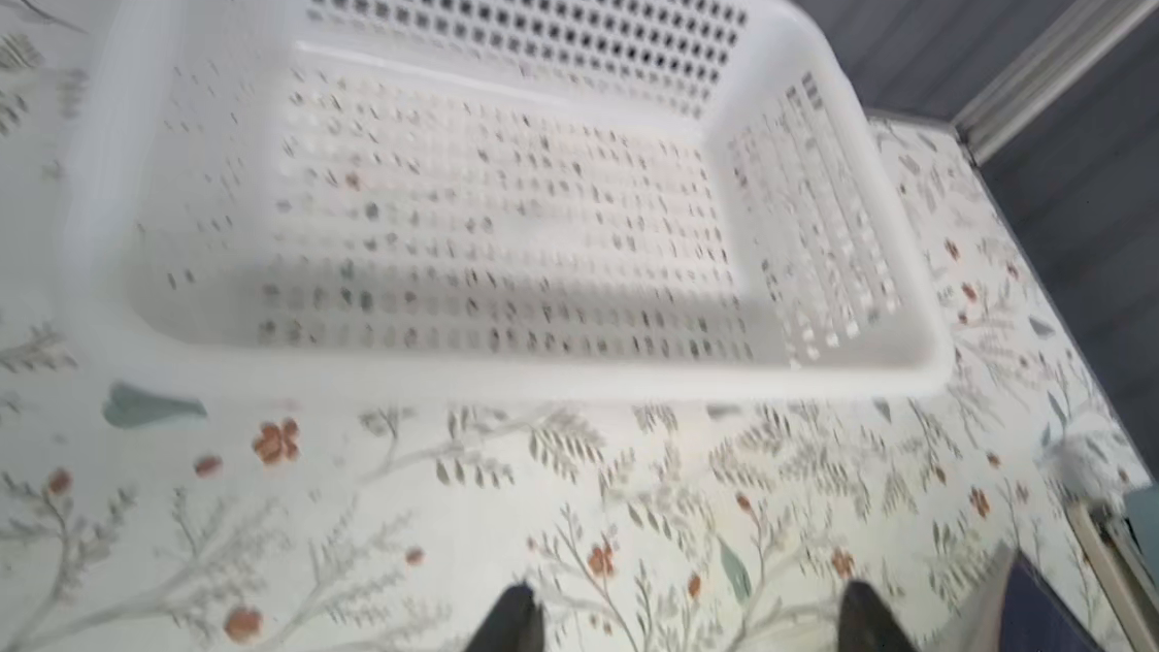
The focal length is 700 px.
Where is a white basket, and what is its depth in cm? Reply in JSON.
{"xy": [467, 153], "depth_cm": 39.3}
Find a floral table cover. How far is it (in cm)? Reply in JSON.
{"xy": [68, 604], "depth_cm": 22.1}
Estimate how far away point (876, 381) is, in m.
0.303
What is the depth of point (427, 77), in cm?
40.8
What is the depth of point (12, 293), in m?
0.259
